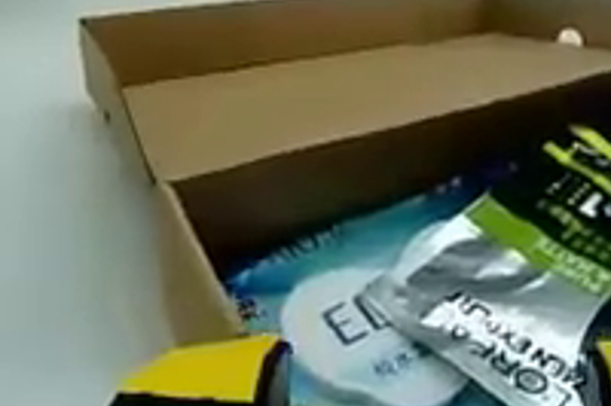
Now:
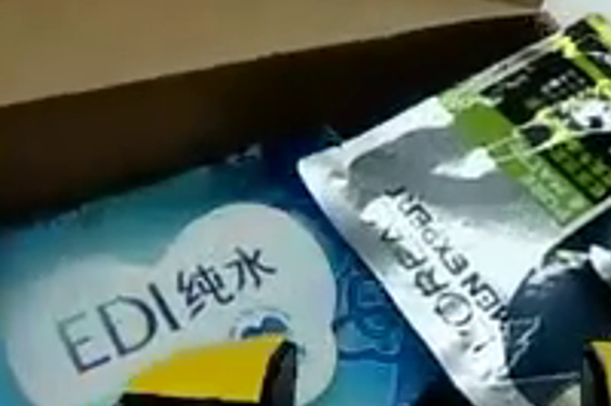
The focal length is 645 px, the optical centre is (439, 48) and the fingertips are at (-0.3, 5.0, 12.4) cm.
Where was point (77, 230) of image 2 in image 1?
[334, 245]
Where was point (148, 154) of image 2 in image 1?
[381, 186]
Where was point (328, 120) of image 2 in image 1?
[509, 157]
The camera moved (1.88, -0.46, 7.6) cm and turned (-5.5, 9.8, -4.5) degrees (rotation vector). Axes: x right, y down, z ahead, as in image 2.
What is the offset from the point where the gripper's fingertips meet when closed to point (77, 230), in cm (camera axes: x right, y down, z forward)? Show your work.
In image 1: (334, 245)
Lens distortion: too large to triangulate
Estimated depth ≈ 17.2 cm
Right of the camera ≈ -11.2 cm
Down from the camera ≈ 5.7 cm
Offset = (right, down, depth) - fingertips = (-11.2, 5.7, 17.2) - (-0.3, 5.0, 12.4) = (-10.9, 0.7, 4.8) cm
If I closed now, would that point be between the fingertips? no
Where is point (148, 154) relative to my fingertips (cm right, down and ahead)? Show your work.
In image 1: (381, 186)
Lens distortion: too large to triangulate
Estimated depth ≈ 18.9 cm
Right of the camera ≈ -9.3 cm
Down from the camera ≈ 3.4 cm
Offset = (right, down, depth) - fingertips = (-9.3, 3.4, 18.9) - (-0.3, 5.0, 12.4) = (-9.0, -1.6, 6.5) cm
If I closed now, would that point be between the fingertips? no
